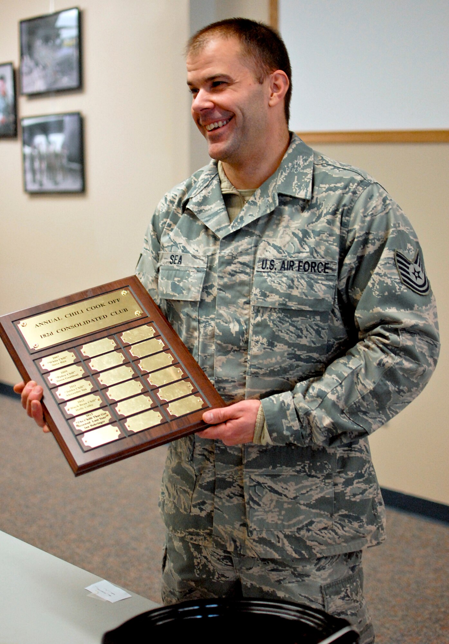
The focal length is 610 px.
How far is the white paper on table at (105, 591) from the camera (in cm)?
106.9
